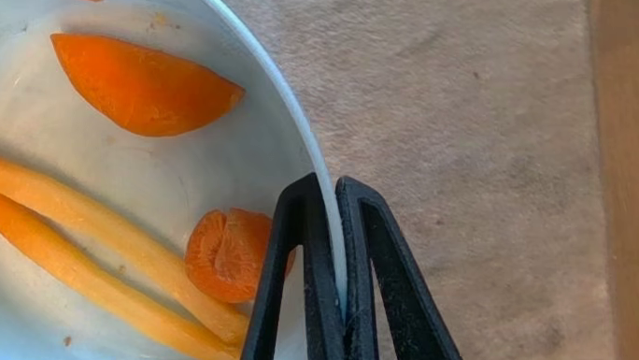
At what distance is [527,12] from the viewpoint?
757mm

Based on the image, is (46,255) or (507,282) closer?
(46,255)

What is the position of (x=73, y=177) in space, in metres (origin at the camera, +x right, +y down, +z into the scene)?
(-0.065, -0.001, 0.154)

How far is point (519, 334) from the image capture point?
0.840m

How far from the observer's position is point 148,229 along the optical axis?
156mm

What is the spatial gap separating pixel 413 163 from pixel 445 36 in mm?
159

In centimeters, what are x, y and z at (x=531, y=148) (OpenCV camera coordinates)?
(26.9, -3.9, 79.0)

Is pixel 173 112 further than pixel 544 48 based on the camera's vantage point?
No

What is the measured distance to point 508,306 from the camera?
830mm

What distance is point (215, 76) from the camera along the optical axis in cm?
14.1

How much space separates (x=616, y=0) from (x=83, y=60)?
777 mm

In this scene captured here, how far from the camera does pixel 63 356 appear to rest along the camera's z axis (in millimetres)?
155

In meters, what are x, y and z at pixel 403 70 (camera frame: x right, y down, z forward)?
(0.101, -0.133, 0.757)

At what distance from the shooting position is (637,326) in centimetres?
85.6

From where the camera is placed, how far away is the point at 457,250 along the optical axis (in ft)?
2.648

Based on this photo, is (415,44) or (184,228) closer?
(184,228)

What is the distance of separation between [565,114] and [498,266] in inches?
8.39

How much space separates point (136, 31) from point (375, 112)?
2.083 ft

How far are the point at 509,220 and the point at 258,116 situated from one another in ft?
2.348

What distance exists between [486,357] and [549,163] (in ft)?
0.924

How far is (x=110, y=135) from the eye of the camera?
0.501 ft
